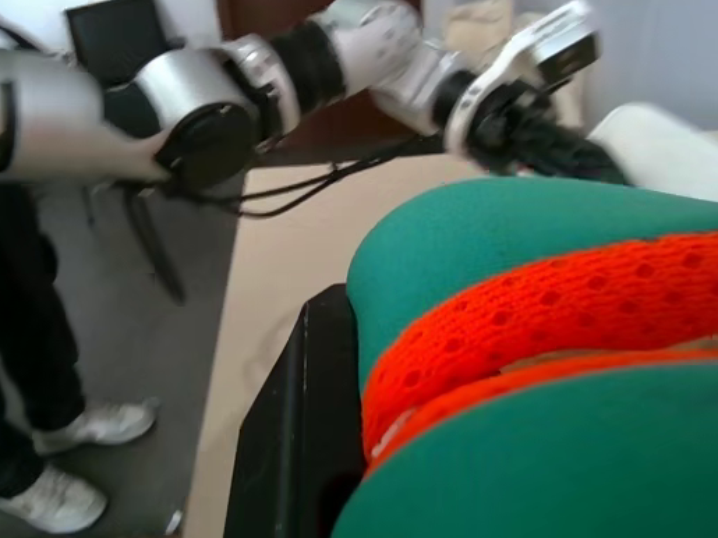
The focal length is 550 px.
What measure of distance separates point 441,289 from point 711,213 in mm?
35

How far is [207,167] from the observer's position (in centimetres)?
32.7

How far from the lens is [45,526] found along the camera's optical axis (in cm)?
93.4

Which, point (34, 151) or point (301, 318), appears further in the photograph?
point (34, 151)

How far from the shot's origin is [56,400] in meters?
0.99

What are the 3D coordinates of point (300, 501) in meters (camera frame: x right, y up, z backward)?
(-0.007, -0.026, -0.062)

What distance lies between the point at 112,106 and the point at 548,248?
0.28 m

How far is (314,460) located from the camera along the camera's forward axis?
6.4 cm

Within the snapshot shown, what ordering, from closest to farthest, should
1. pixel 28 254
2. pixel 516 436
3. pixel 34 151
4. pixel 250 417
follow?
pixel 516 436, pixel 250 417, pixel 34 151, pixel 28 254

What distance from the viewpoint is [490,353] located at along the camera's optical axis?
0.06 m

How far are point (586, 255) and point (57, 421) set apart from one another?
1.16 m

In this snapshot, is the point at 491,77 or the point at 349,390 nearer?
the point at 349,390

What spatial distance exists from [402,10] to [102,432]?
999mm

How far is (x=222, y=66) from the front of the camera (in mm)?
328

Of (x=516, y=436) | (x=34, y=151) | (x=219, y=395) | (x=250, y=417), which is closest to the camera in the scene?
(x=516, y=436)

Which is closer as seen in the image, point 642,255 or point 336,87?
point 642,255

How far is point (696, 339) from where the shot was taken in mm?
62

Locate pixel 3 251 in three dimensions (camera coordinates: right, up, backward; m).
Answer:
(-0.565, 0.027, -0.835)

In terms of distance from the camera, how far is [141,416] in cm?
109.7

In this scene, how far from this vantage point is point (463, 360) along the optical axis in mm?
62

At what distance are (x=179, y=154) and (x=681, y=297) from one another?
0.29 m

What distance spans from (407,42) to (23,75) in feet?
0.80

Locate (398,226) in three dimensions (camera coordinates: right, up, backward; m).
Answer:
(0.006, 0.007, -0.085)
